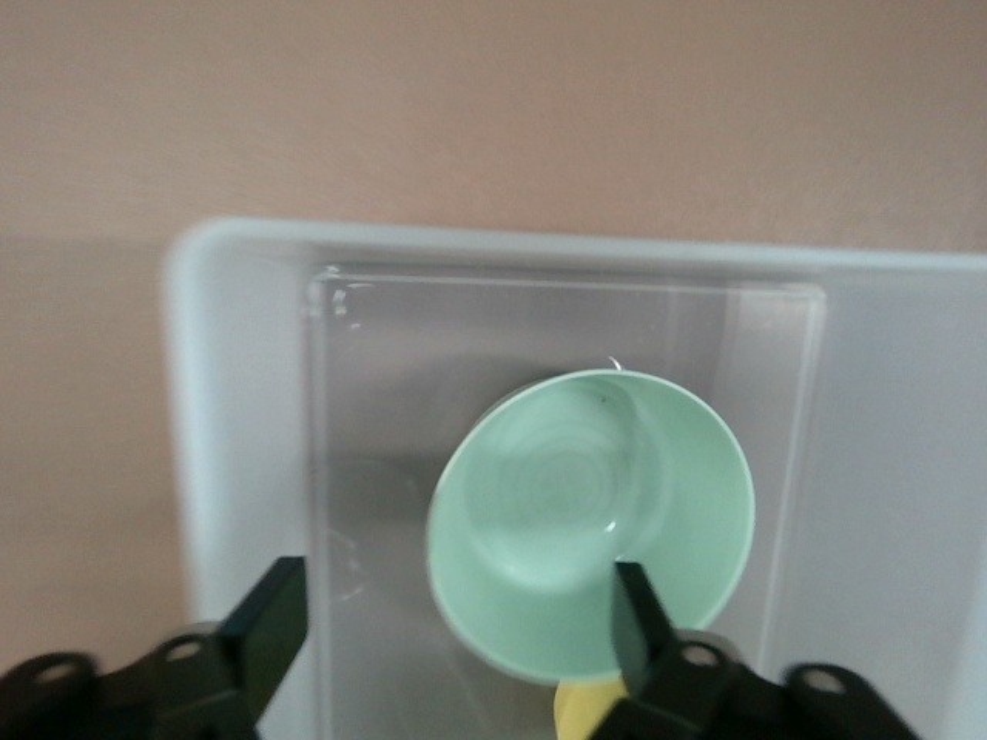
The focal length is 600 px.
Prompt: How far are the tips of the gripper jaws from the bowl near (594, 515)?
Response: It's 0.12 metres.

Prompt: Before approaching the cup, how far must I move horizontally and vertically to be lined up?
Response: Just 0.05 metres to the right and 0.09 metres down.

Prompt: if the hand moves 0.04 metres straight ahead, does it still fall short of the cup
(Y/N)
Response: Y

